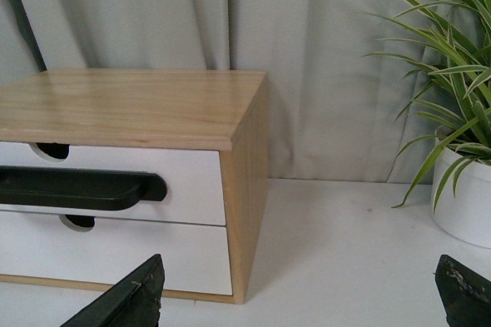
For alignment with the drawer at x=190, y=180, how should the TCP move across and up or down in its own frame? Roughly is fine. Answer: Left 8 cm, down 7 cm
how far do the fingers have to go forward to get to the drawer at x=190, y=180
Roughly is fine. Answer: About 19 cm
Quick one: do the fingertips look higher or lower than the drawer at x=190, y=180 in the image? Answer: Lower
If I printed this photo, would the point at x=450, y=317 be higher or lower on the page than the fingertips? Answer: Lower
